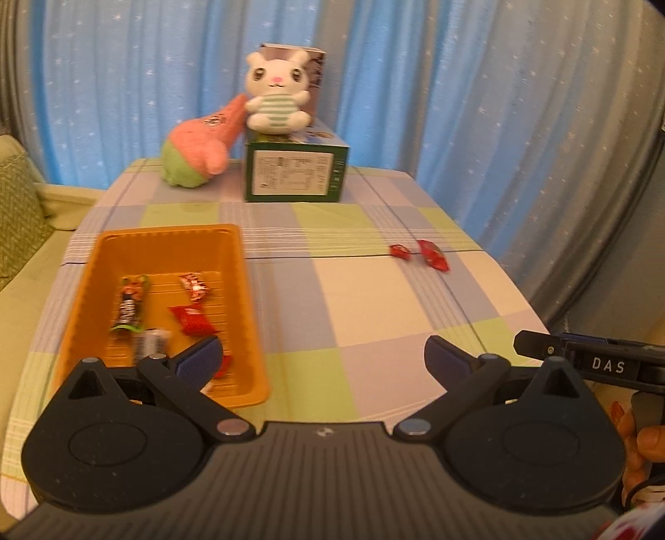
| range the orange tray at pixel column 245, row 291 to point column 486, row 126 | 90 cm |
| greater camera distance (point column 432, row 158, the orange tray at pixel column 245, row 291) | point column 432, row 158 |
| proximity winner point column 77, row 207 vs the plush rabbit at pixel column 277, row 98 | the plush rabbit at pixel column 277, row 98 |
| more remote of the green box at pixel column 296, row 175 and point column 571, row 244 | point column 571, row 244 |
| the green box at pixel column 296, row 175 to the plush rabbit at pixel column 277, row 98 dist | 16 cm |
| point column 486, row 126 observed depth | 82 cm |
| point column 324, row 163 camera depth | 60 cm |
